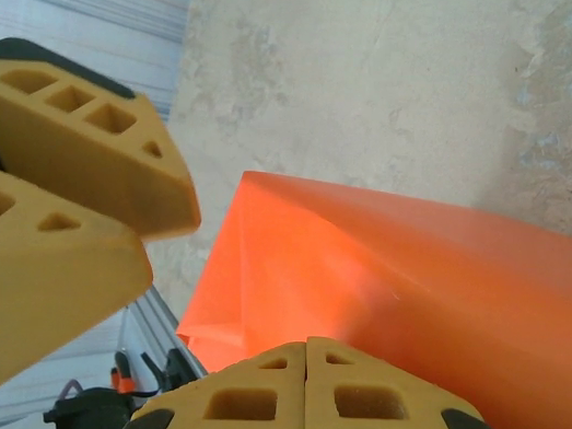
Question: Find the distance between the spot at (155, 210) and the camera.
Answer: About 0.108 m.

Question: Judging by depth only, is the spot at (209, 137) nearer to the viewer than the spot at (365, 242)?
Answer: no

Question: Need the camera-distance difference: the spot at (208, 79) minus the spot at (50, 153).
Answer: 0.409 m farther.

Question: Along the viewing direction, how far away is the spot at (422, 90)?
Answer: Somewhere near 0.263 m.

